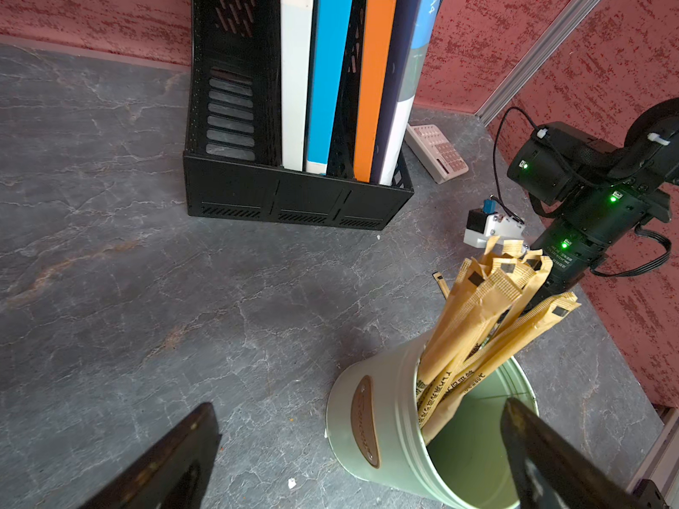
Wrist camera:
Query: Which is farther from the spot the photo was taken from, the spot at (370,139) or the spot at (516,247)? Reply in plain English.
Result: Between the spot at (370,139) and the spot at (516,247), the object deeper in the scene is the spot at (370,139).
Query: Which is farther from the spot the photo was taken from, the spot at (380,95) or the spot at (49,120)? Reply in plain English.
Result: Between the spot at (380,95) and the spot at (49,120), the object deeper in the scene is the spot at (49,120).
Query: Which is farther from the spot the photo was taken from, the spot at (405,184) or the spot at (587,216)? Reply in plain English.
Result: Between the spot at (405,184) and the spot at (587,216), the object deeper in the scene is the spot at (405,184).
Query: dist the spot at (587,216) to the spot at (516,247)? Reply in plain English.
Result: The distance of the spot at (587,216) from the spot at (516,247) is about 19.7 cm.
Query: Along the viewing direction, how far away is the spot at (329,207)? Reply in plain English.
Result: The camera sees the spot at (329,207) at a depth of 35.4 cm.
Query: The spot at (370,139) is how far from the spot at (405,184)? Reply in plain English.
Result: Between the spot at (405,184) and the spot at (370,139), the distance is 9.7 cm.
